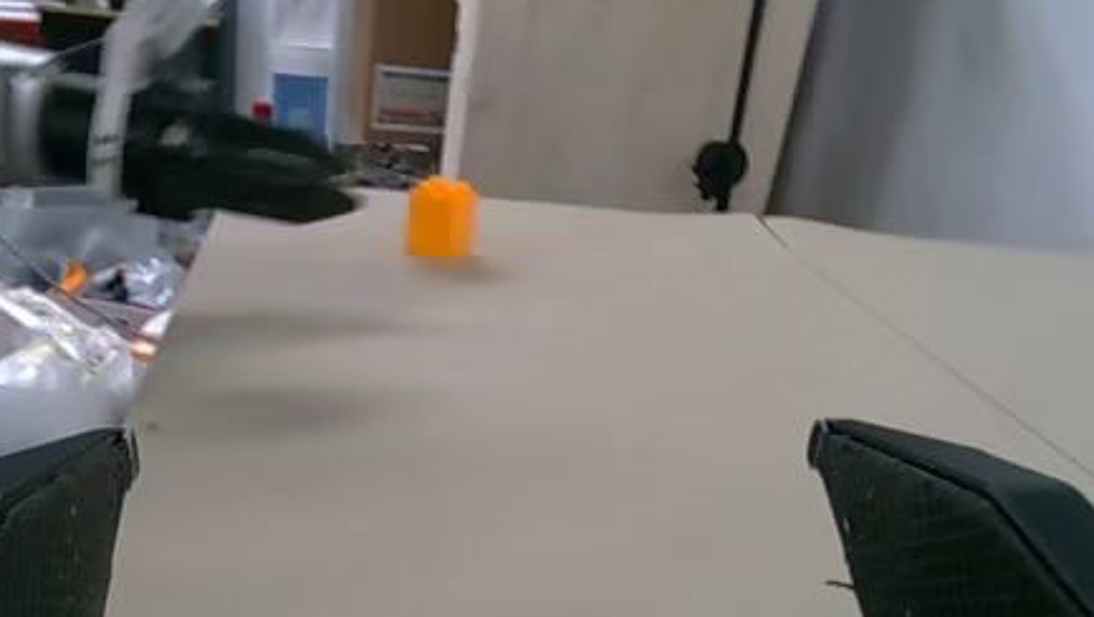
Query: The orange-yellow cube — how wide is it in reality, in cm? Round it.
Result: 4
